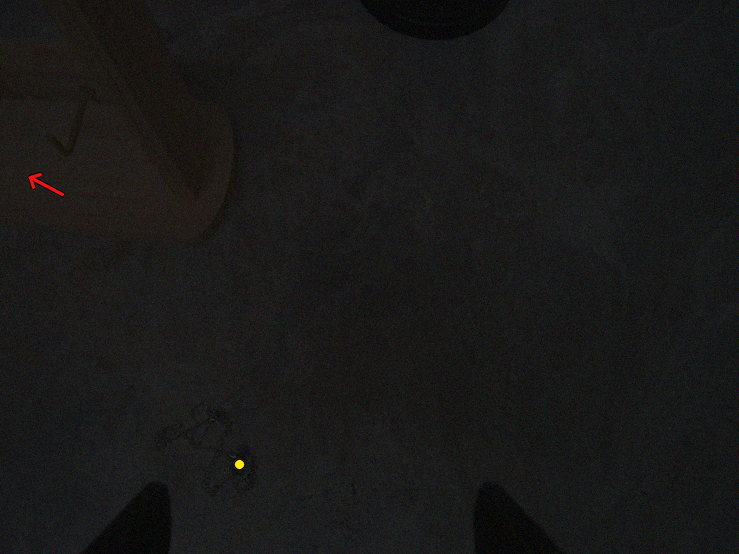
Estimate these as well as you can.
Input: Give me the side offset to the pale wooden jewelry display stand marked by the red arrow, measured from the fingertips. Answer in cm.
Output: Left: 18.2 cm.
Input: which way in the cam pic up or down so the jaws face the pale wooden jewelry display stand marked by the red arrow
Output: Up.
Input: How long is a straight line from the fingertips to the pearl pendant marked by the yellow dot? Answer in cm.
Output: 13.8 cm.
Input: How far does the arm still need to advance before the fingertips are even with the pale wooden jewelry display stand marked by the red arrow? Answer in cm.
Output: 18.8 cm.
